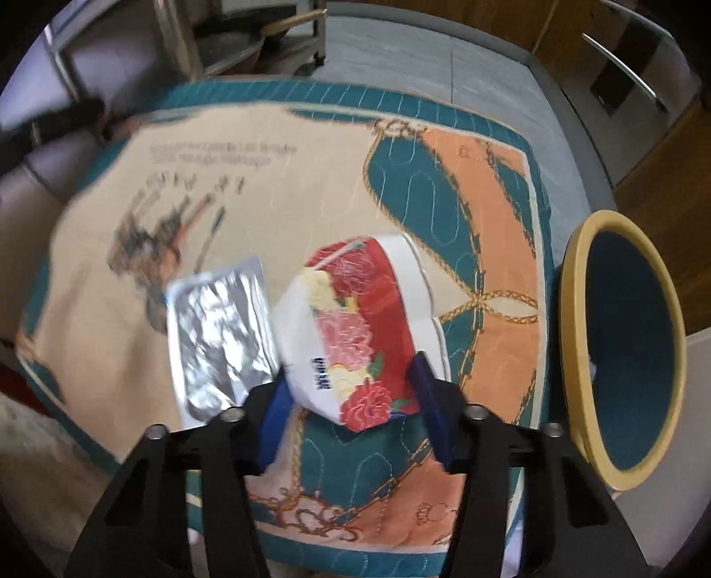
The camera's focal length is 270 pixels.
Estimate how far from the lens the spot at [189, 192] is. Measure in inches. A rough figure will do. about 7 inches
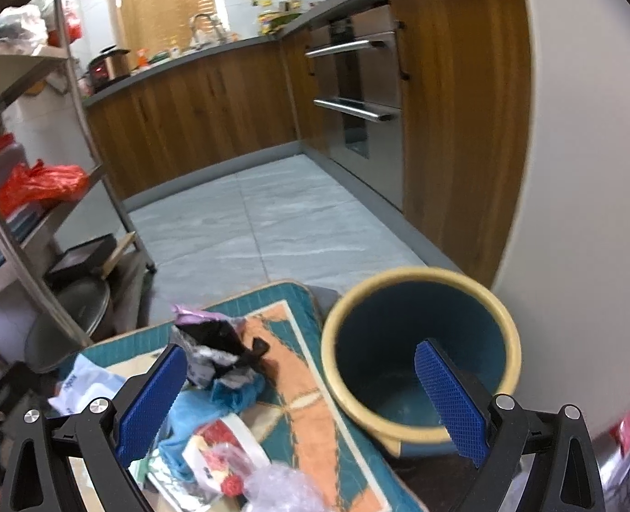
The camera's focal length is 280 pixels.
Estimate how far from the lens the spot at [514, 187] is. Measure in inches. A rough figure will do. about 15 inches
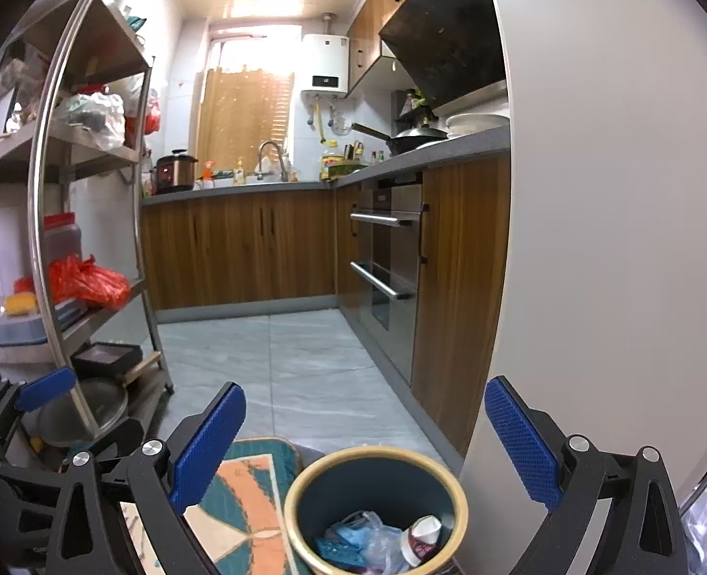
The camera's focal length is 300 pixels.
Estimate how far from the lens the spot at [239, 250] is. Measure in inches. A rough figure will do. about 64 inches
